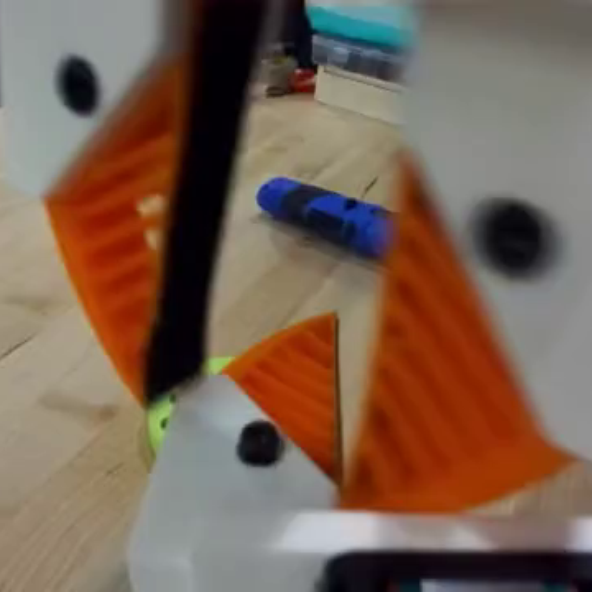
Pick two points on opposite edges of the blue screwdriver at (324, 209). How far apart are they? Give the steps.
Real size ≈ 4.4 cm
Opposite edges: (316, 237), (330, 191)
Apparent size = √((330 - 316)² + (237 - 191)²) = 48 px
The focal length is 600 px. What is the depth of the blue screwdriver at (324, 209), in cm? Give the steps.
Depth = focal length · real size / apparent size = 600 · 4.4 / 48 = 55.0 cm
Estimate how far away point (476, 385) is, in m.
0.08
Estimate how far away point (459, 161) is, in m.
0.06
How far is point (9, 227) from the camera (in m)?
0.50
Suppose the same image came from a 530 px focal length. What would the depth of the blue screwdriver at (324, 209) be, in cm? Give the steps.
Depth = focal length · real size / apparent size = 530 · 4.4 / 48 = 48.6 cm
